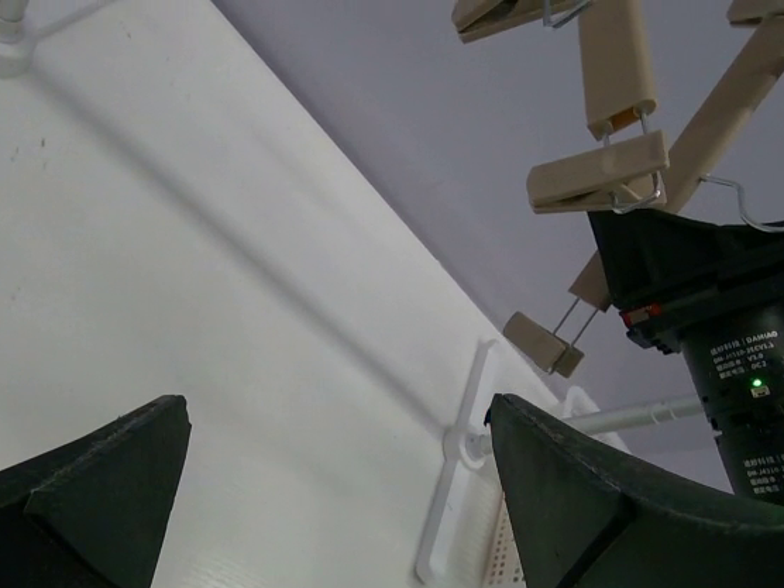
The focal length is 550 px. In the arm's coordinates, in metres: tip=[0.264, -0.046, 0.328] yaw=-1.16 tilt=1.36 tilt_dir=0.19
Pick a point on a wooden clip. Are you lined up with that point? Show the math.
Wooden clip: pixel (568, 184)
Spot straight below the gripper: (15, 500)
Gap right in the picture ≈ 0.100 m
Gap up in the picture ≈ 0.108 m
Picture right, in the arm's axes = (cos(yaw), sin(yaw)) = (cos(-1.16), sin(-1.16)) = (0.399, -0.917)
Picture up, in the arm's axes = (-sin(yaw), cos(yaw)) = (0.917, 0.399)
Move = gap right · picture right + gap up · picture up = 0.100 · (0.399, -0.917) + 0.108 · (0.917, 0.399) = (0.139, -0.049) m
Goal = tip + move = (0.264, -0.046) + (0.139, -0.049) = (0.403, -0.095) m
Distance to move = √(0.139² + (-0.049)²) = 0.147 m
Lined up (within 0.02 m)? 0.147 ≥ 0.02, so no
